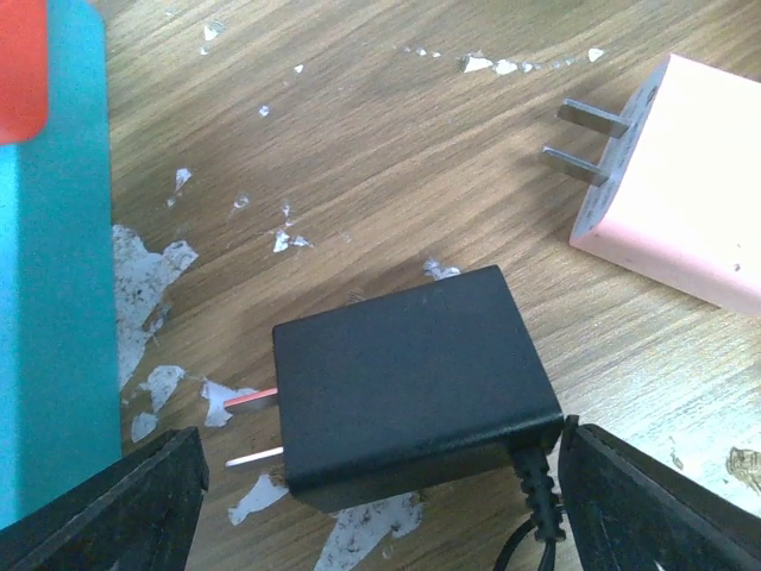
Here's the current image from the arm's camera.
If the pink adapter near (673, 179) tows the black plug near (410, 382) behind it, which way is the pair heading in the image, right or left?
Right
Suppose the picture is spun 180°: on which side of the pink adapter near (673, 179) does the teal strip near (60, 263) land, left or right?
Right
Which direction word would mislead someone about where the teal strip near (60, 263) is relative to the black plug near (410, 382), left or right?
Right
